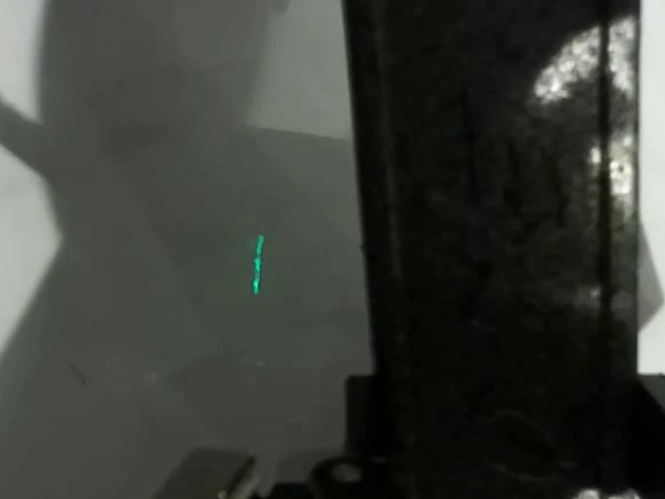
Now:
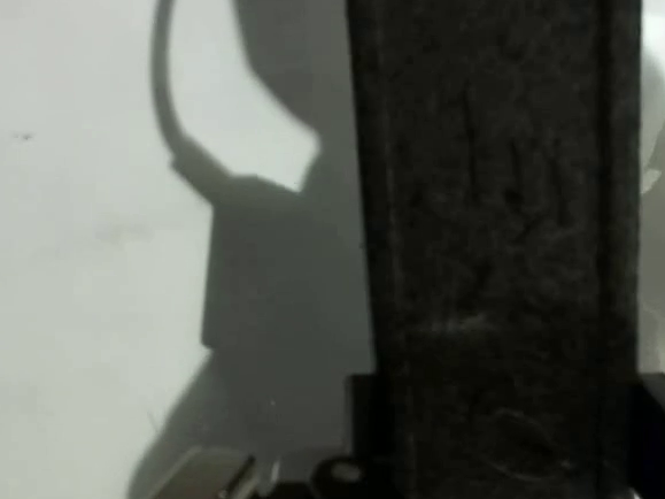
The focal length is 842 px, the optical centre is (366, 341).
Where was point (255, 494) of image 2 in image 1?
on the gripper
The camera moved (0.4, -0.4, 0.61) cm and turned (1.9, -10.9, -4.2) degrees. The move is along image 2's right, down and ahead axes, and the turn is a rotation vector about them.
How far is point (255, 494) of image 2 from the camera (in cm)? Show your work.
Same point in image 1: it moves with the camera, so can't triangulate
Depth by eye ≈ 11.6 cm
